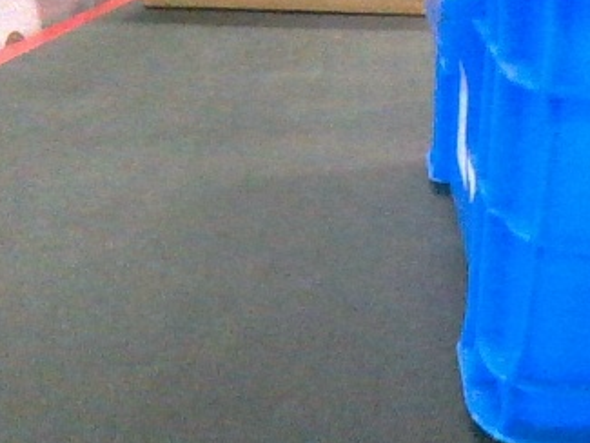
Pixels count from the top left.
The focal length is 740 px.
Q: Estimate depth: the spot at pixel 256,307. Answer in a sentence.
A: From the lens, the spot at pixel 256,307 is about 37.4 cm away.
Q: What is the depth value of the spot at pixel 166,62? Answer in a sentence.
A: Along the camera's viewing axis, the spot at pixel 166,62 is 88.4 cm out.
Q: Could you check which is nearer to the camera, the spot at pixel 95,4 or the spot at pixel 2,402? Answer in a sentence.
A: Of the spot at pixel 95,4 and the spot at pixel 2,402, the lower depth value goes to the spot at pixel 2,402.
